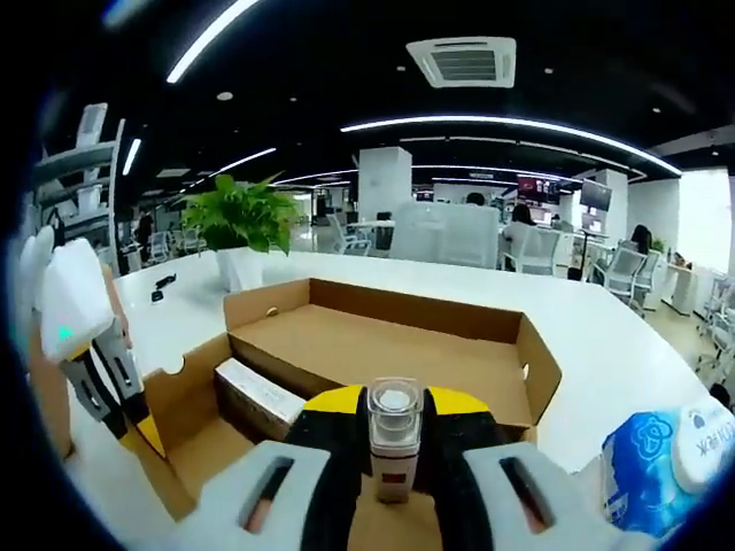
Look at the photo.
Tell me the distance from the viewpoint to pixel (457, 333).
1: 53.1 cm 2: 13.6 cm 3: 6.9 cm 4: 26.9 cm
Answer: 4: 26.9 cm
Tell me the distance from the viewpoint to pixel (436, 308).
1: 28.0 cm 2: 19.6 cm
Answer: 1: 28.0 cm
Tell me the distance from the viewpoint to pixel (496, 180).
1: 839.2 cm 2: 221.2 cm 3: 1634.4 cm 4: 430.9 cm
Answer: 4: 430.9 cm
